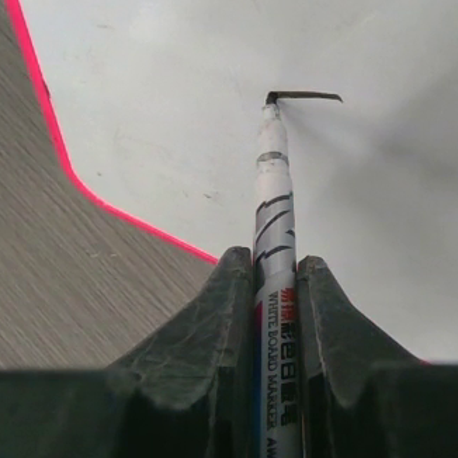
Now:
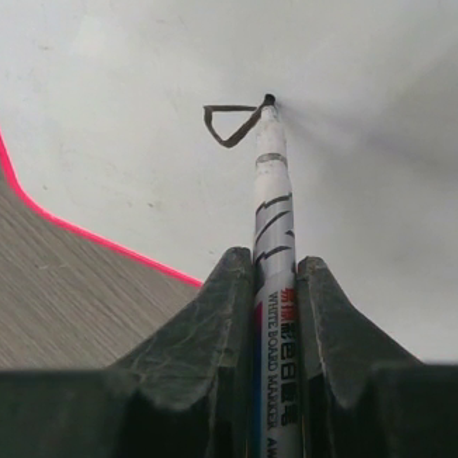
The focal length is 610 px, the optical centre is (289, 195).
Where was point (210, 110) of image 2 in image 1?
[276, 96]
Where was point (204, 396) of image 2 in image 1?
on the gripper
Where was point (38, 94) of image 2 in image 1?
[95, 76]
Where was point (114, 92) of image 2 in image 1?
[175, 74]
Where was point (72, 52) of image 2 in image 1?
[132, 31]
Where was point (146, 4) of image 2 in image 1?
out of view
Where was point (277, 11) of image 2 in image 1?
out of view
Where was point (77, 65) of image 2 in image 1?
[137, 45]
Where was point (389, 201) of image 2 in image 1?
out of view
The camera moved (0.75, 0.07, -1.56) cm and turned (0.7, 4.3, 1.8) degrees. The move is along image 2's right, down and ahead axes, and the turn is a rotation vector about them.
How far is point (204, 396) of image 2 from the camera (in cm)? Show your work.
Same point in image 1: it moves with the camera, so can't triangulate
Depth by eye ≈ 6.5 cm
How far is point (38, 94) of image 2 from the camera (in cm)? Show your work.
Same point in image 1: (95, 76)
Lens distortion: small
Without the rotation = (95, 76) rotated by (-0.7, -4.3, -1.8) degrees = (40, 88)
Shift in y = 88 - 94 = -6 px, too small to triangulate
Depth by eye ≈ 22.5 cm
